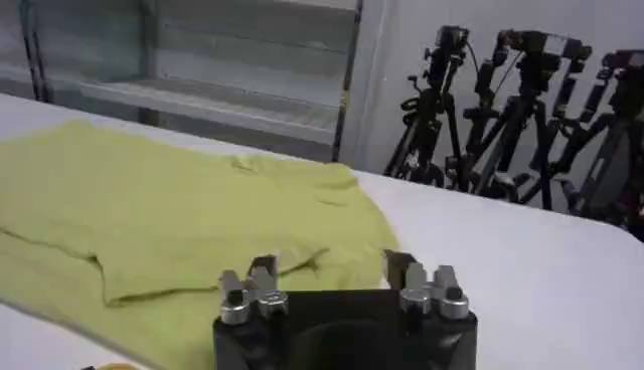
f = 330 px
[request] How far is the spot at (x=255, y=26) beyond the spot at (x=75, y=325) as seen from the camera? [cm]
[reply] It's 106.8 cm deeper.
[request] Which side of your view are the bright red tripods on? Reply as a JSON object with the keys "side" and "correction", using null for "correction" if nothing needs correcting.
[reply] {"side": "right", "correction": "The tripods are black, not bright red."}
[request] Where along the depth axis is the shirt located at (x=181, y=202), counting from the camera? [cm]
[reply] Roughly 35.7 cm from the viewpoint.
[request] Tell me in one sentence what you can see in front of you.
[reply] A yellow-green garment that looks like a shirt lies on a white table in front of my gripper, with black tripods and a shelving unit in the background.
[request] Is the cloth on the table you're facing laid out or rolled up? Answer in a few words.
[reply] Laid out, slightly rumpled
